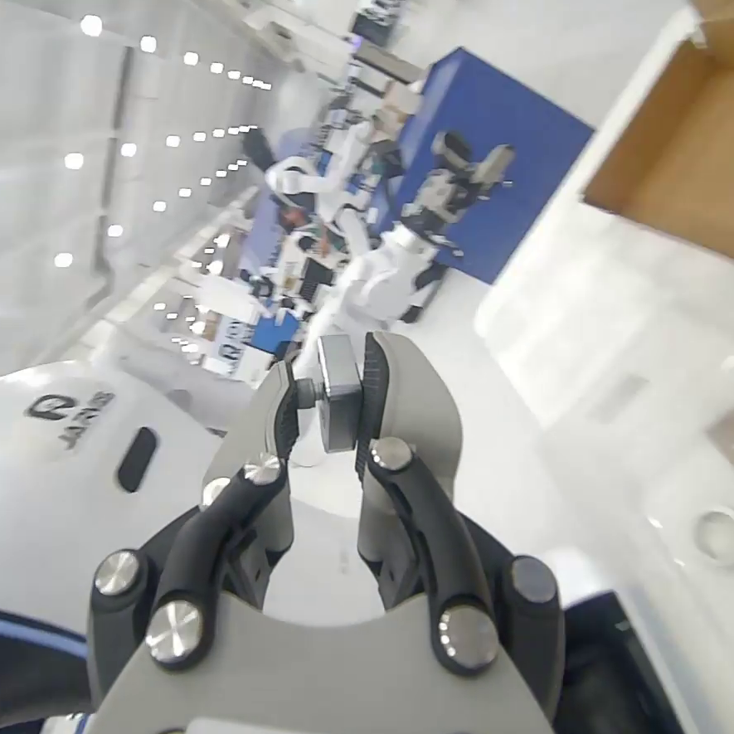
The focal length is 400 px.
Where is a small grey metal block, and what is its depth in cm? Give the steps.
Pixel: (339, 402)
Edge pixels: (340, 334), (340, 451)
Size in the image = 451 - 334 = 117 px
Real size ≈ 3.8 cm
Depth = focal length * real size / size in the image = 400 * 3.8 / 117 = 13.0 cm
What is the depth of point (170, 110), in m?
5.225
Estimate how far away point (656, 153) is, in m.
0.503
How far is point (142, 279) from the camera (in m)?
5.957
